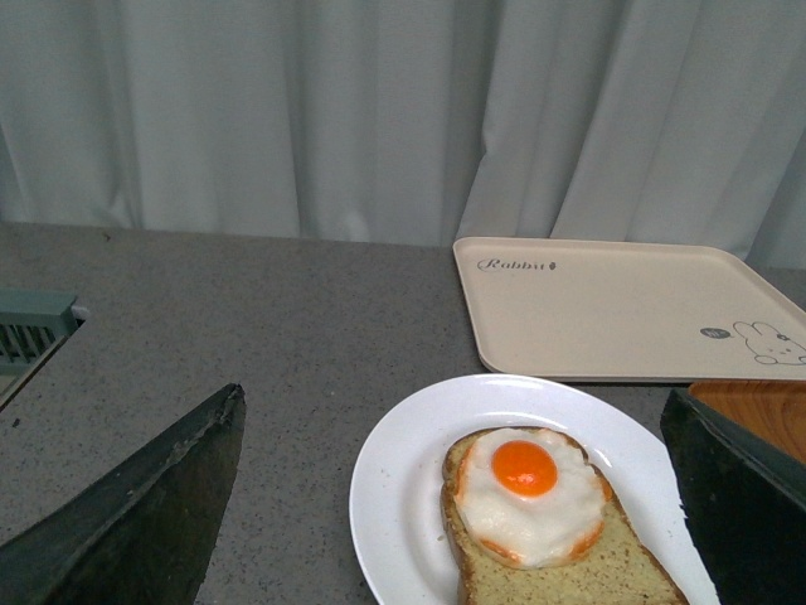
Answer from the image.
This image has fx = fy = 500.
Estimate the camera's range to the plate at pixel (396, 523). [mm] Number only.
300
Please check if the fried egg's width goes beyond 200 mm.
no
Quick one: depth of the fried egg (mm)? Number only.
293
